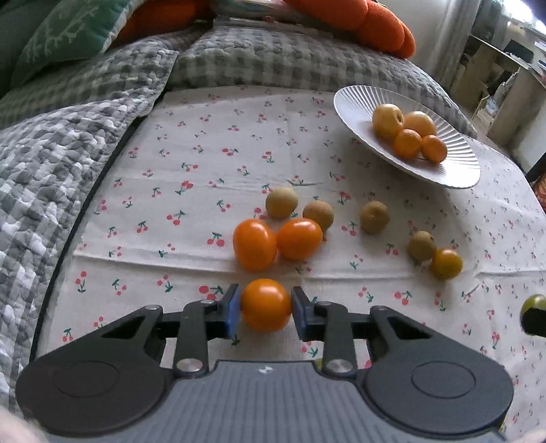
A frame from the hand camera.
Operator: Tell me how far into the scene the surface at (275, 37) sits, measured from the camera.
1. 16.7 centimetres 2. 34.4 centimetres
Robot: 2.
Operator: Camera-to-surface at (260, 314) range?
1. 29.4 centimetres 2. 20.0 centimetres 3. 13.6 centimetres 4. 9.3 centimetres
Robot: 3.
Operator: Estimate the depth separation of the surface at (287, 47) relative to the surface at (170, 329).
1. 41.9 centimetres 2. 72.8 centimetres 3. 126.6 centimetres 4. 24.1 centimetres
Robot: 4.
